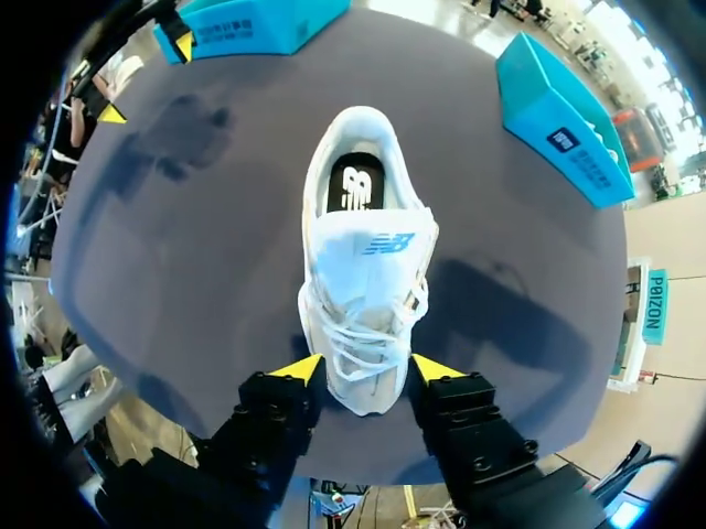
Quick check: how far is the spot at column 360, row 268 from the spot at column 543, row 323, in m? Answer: 0.360 meters
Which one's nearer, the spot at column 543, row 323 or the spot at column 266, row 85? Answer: The spot at column 266, row 85
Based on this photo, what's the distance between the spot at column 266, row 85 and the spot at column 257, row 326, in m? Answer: 0.360 meters
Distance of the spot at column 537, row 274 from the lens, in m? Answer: 0.305 meters
